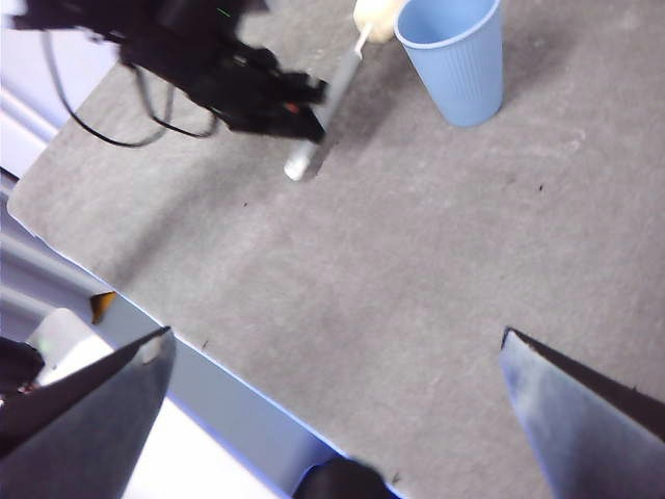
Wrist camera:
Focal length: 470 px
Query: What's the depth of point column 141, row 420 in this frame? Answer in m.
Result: Its depth is about 0.108 m.
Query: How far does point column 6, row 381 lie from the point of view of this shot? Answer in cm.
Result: Approximately 49.5 cm.
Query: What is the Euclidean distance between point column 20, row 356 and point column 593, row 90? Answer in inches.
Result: Estimated: 24.9 in.
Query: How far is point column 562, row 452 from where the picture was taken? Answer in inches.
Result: About 4.0 in from the camera.
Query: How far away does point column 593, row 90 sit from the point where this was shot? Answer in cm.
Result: Close to 40.0 cm.
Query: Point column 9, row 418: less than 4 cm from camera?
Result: No.
